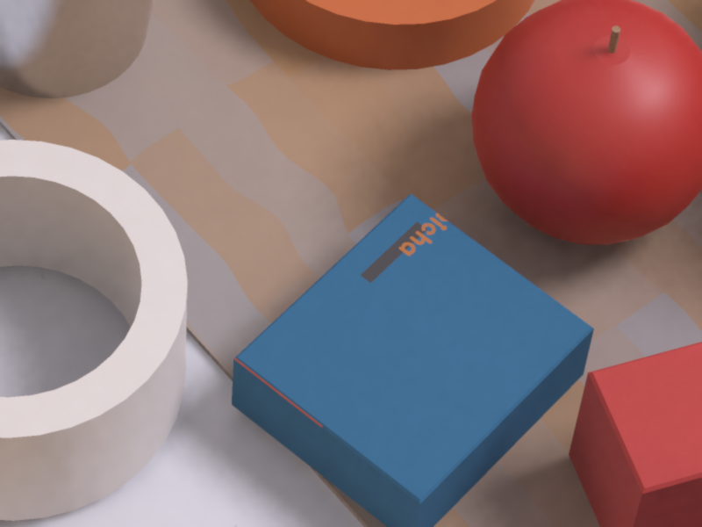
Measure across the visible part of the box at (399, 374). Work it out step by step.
Real size ≈ 8.5 cm
Endpoints: (310, 466), (507, 265)
Size in pixels = √((507 − 310)² + (466 − 265)²) = 281 px
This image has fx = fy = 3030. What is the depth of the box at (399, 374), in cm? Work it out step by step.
Depth = focal length × real size ÷ size in pixels = 3030 × 8.5 ÷ 281 = 91.7 cm
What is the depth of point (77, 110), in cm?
96.8
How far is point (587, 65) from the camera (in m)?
0.901
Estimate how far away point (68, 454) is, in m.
0.860
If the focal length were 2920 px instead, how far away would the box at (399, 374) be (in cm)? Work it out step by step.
Depth = focal length × real size ÷ size in pixels = 2920 × 8.5 ÷ 281 = 88.3 cm
